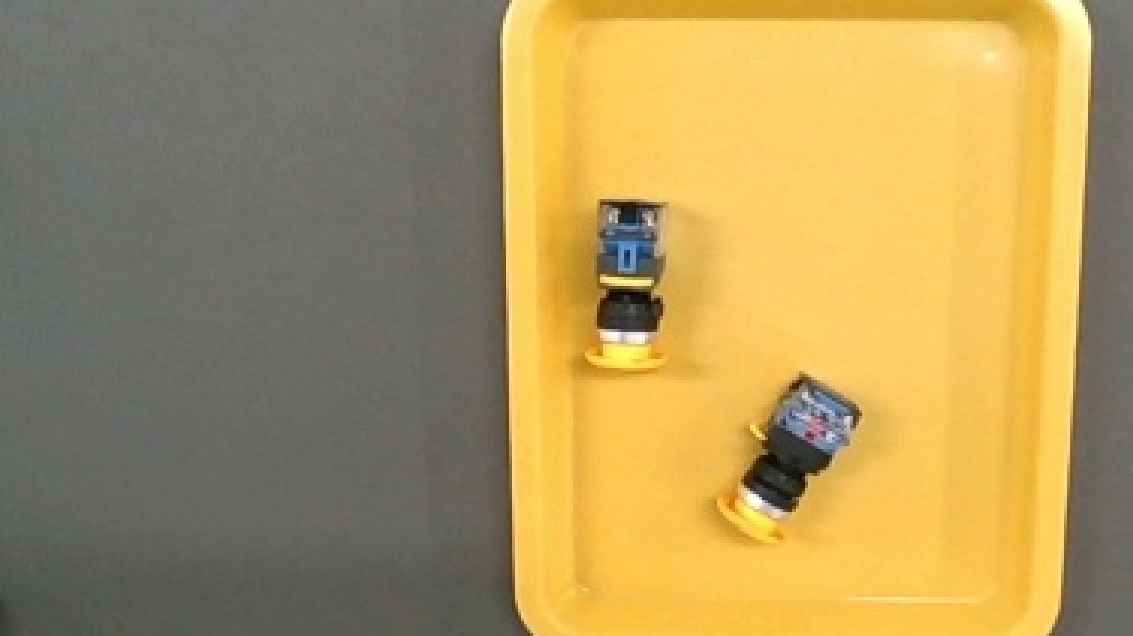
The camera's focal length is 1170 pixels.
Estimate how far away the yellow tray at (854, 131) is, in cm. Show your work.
True size ≈ 26.3 cm
Edge pixels: (510, 309), (1073, 316)
Size in the image = √((1073 − 510)² + (316 − 309)²) = 563 px
Depth = focal length × true size / size in the image = 1170 × 26.3 / 563 = 54.7 cm
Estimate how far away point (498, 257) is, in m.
0.576
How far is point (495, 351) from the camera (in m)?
0.584
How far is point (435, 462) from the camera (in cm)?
59.4
